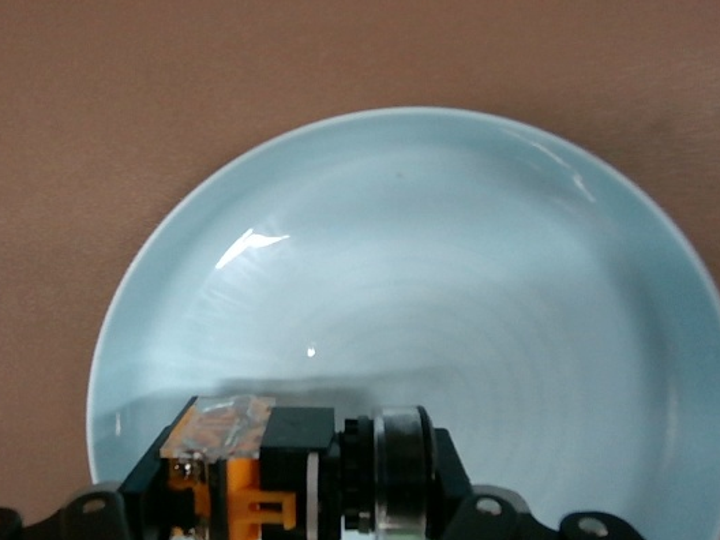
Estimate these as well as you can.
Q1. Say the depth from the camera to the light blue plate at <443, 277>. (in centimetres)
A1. Around 16.0 centimetres.

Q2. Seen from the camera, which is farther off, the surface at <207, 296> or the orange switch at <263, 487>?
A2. The surface at <207, 296> is deeper.

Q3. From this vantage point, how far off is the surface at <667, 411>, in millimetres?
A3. Somewhere near 161 millimetres.

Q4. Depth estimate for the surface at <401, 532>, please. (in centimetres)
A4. Its depth is about 12.6 centimetres.

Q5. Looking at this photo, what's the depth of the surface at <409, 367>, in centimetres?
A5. Roughly 16.3 centimetres.

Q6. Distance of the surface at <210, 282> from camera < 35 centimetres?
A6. Yes.

